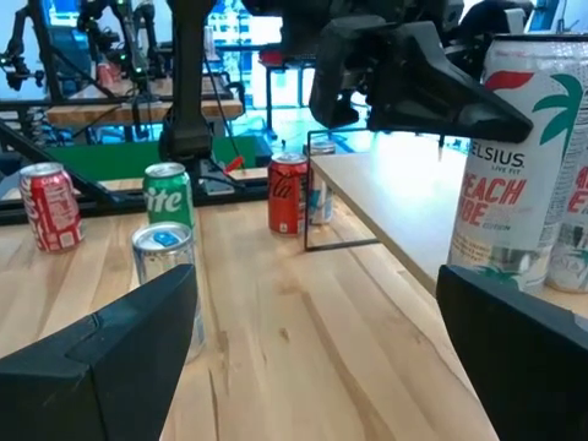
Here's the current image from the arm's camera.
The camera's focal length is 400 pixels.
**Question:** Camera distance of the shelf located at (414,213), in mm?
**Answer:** 373 millimetres.

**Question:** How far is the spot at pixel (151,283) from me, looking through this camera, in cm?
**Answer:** 9.2 centimetres.

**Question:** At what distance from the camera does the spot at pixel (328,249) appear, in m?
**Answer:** 0.607 metres.

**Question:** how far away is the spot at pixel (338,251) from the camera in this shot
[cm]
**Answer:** 60.0 centimetres.

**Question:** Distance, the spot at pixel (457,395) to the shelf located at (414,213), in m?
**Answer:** 0.171 metres.

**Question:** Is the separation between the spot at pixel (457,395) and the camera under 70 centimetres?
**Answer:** Yes.

